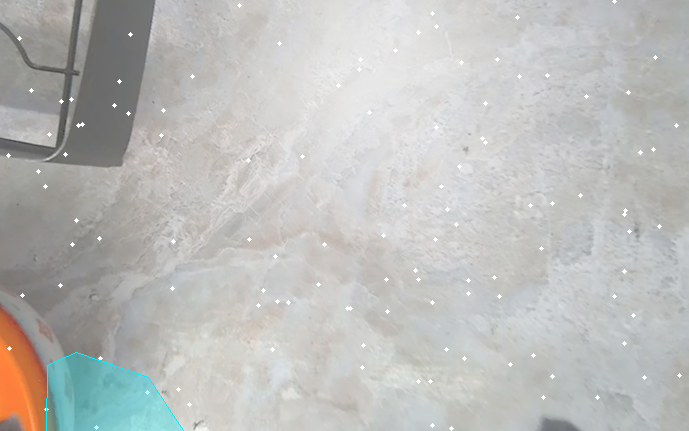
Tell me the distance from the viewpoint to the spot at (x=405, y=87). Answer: 242 mm.
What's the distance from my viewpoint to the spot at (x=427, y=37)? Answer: 241 mm.
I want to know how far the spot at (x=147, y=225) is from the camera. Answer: 242 mm.
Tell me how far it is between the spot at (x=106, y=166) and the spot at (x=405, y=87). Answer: 137 mm.
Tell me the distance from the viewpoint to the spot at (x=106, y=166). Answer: 224 mm.
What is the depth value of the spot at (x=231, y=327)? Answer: 246 mm.
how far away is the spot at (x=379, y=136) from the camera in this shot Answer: 243 mm.
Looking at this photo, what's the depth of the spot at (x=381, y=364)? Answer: 249 mm.
